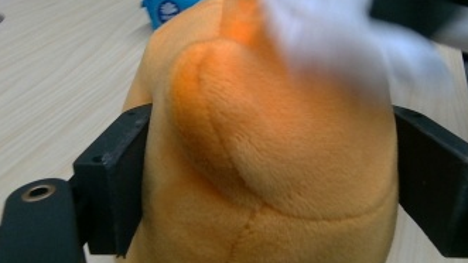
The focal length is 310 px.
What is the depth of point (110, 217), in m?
0.067
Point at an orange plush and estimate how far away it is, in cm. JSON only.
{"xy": [269, 188], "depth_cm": 6.3}
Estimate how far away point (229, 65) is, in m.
0.065
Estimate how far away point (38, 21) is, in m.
0.358
